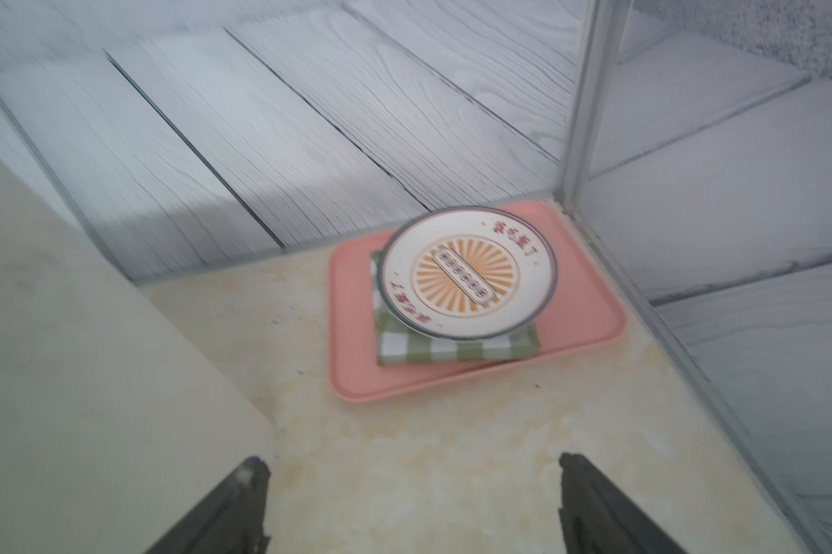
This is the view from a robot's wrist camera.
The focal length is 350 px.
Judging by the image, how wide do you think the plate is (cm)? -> approximately 18.7 cm
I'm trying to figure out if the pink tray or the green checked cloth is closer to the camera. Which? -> the green checked cloth
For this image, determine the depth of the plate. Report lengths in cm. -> approximately 38.2 cm
